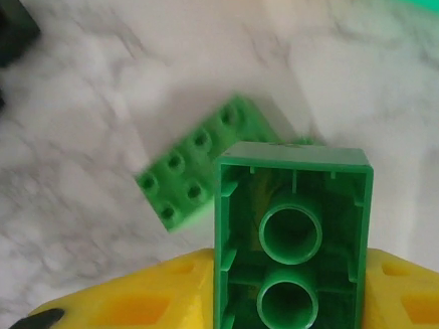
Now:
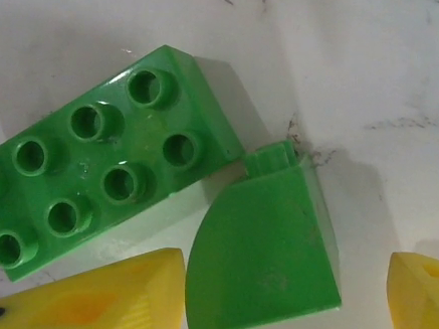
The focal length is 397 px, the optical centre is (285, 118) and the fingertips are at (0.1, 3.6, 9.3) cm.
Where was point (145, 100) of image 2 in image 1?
[228, 124]
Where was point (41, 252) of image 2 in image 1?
[183, 212]
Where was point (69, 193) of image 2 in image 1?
[195, 179]
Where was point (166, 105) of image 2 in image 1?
[239, 125]
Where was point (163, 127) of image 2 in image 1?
[239, 137]
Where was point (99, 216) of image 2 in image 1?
[211, 190]
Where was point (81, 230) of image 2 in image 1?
[203, 198]
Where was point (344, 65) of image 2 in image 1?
[336, 89]
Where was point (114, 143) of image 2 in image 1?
[215, 149]
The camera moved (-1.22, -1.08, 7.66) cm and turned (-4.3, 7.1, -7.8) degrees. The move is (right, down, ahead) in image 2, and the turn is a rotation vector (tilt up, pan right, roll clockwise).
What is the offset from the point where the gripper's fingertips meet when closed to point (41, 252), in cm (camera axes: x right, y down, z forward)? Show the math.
Same point in image 1: (183, 212)
Lens distortion: small
Corrected for the turn = (183, 212) rotated by (4.3, -7.1, 7.8) degrees = (120, 166)
Parallax in y = 166 - 252 = -86 px
Pixels from centre = 166 - 118 = 48 px
Depth = (focal length * move down - pixels from centre * move ahead) / parallax = (397 * (-1.08) - 48 * 7.66) / (-86) = (-428.76 - 367.68) / (-86) = -796.44 / (-86) = 9.3 cm
Right of the camera = (x - centre x) * depth / focal length = (41 - 285) * 9.3 / 397 = -5.7 cm
Down from the camera = (y - centre y) * depth / focal length = (252 - 118) * 9.3 / 397 = 3.1 cm
From the fingertips = (right, down, depth) - fingertips = (-5.7, 3.1, 9.3) - (0.1, 3.6, 9.3) = (-5.8, -0.5, 0.0) cm
Would closing now pinch that exact spot? no
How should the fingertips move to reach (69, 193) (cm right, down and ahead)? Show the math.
Same point in image 1: (195, 179)
Lens distortion: small
Corrected for the turn = (195, 179) rotated by (4.3, -7.1, 7.8) degrees = (137, 134)
Parallax in x = 137 - 69 = 68 px
Pixels from centre = 137 - 285 = -148 px
Depth = (focal length * move right - pixels from centre * move ahead) / parallax = (397 * (-1.22) - (-148) * 7.66) / 68 = (-484.34 - (-1133.68)) / 68 = 649.34 / 68 = 9.5 cm
Right of the camera = (x - centre x) * depth / focal length = (69 - 285) * 9.5 / 397 = -5.2 cm
Down from the camera = (y - centre y) * depth / focal length = (193 - 118) * 9.5 / 397 = 1.8 cm
From the fingertips = (right, down, depth) - fingertips = (-5.2, 1.8, 9.5) - (0.1, 3.6, 9.3) = (-5.3, -1.8, 0.2) cm
Would closing now pinch that exact spot? no
